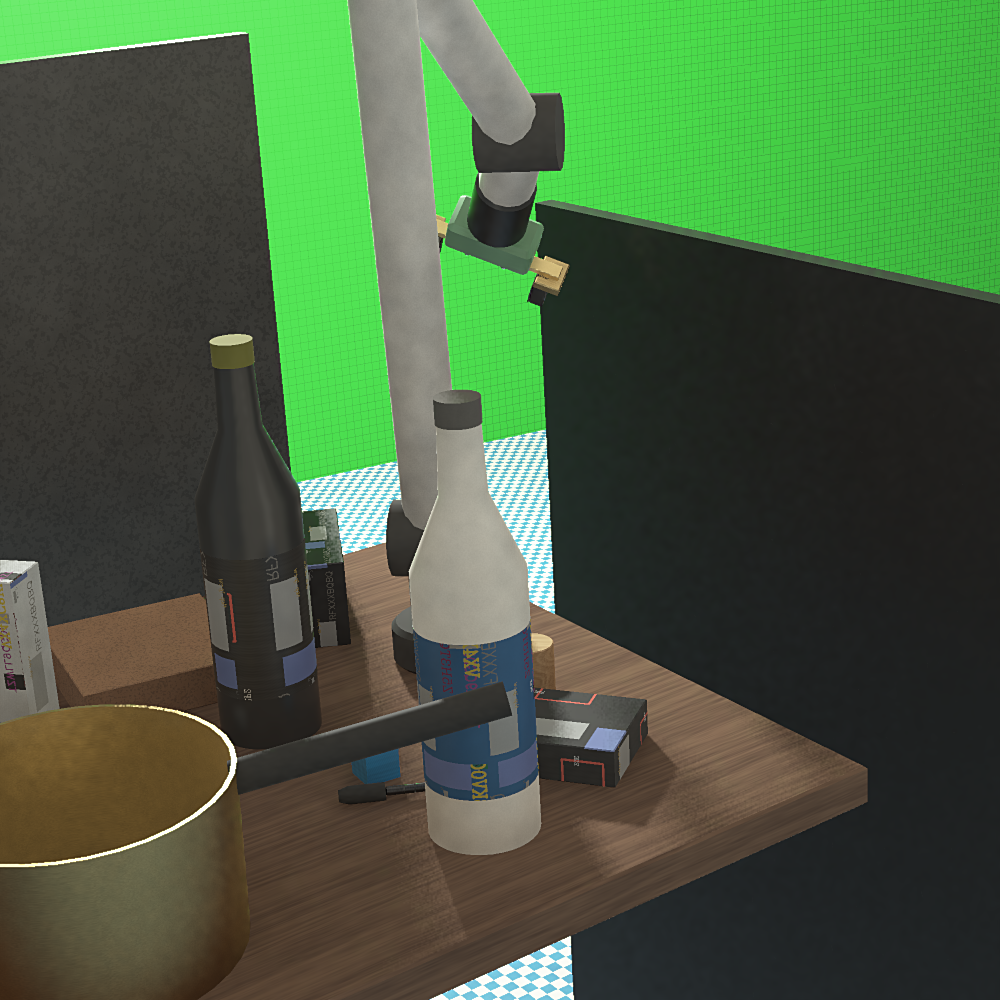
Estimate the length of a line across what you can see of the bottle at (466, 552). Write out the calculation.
Real span ≈ 30.6 cm
Opposite edges: (457, 390), (485, 854)
Span in the image = √((485 - 457)² + (854 - 390)²) = 465 px
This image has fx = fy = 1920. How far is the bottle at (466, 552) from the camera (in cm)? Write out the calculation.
Distance = focal length · real span / span in the image = 1920 · 30.6 / 465 = 126.3 cm
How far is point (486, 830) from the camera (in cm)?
124.5
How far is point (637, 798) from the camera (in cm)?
131.1
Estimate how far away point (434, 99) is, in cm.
443.7
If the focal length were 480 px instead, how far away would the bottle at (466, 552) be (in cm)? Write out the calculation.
Distance = focal length · real span / span in the image = 480 · 30.6 / 465 = 31.6 cm
